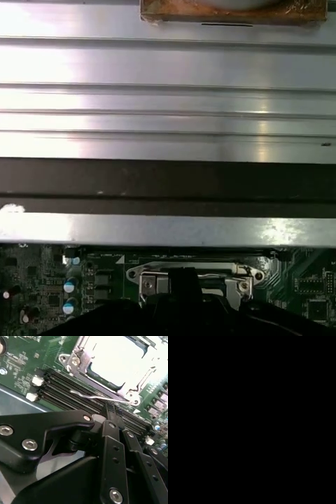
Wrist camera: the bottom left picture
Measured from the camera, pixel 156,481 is 8 centimetres away.
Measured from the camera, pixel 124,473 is 7 centimetres away.
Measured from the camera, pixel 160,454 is 11 centimetres away.
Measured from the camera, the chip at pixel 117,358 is 17 centimetres away.
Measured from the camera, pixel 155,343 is 16 centimetres away.
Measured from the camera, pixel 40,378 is 18 centimetres away.
